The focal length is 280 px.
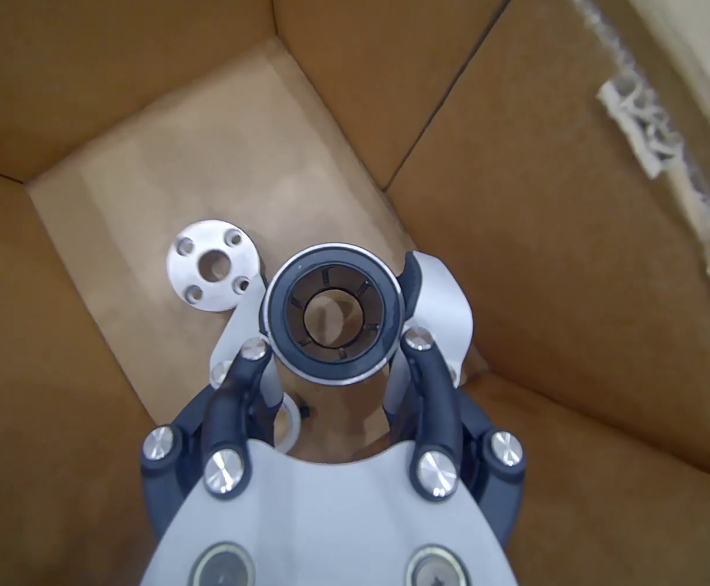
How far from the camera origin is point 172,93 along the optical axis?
0.570ft

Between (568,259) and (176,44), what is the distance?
227mm

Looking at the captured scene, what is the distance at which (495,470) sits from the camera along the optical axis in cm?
6.5

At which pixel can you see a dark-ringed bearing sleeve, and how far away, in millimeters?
(330,358), 110 millimeters

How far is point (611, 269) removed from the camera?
0.247 ft

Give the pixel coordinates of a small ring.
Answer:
(291, 425)

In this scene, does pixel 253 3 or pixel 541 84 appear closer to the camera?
pixel 541 84

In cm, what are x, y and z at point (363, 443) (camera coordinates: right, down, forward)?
(0.5, 10.3, 19.4)

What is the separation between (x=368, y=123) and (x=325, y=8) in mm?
57

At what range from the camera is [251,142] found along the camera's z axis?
188 mm

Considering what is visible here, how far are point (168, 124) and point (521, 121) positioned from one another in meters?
0.220

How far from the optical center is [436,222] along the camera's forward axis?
150mm

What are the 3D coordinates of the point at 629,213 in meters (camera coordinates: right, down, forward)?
(0.065, -0.019, 0.063)

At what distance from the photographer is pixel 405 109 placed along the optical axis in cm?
11.8

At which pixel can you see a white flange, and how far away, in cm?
(212, 273), 17.9 cm

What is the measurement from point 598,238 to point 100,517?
0.767 feet

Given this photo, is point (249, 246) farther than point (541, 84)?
Yes

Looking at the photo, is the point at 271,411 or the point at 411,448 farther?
the point at 271,411

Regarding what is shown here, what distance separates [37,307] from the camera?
0.471 feet

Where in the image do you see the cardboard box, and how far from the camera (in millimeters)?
(534, 216), 90 millimeters

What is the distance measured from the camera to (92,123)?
15.5 centimetres
